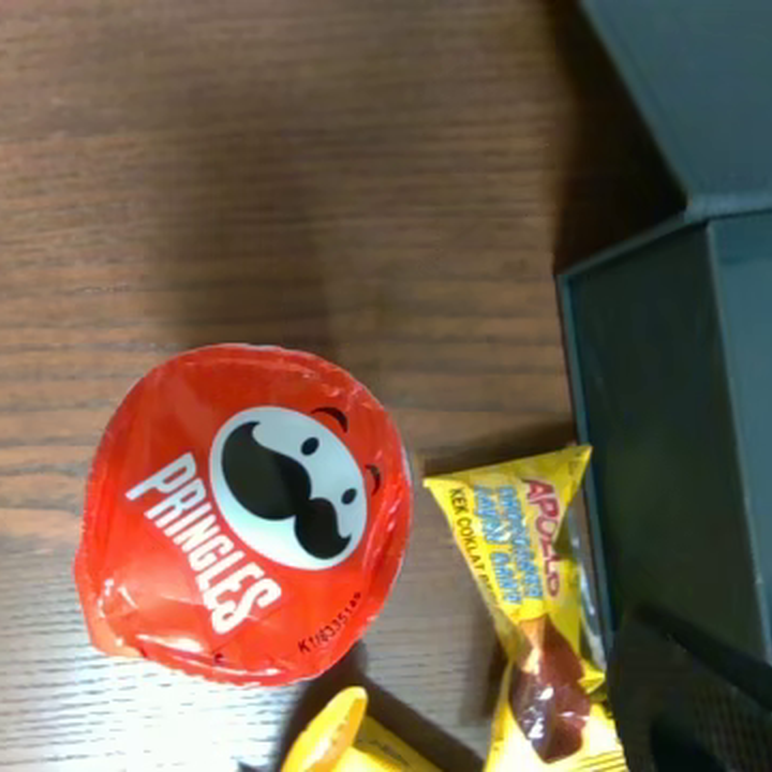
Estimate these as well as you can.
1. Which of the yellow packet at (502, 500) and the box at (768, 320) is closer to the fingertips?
The yellow packet
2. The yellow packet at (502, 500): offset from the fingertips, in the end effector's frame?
Right 6.9 cm / down 5.7 cm / forward 11.1 cm
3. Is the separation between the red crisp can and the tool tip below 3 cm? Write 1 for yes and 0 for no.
0
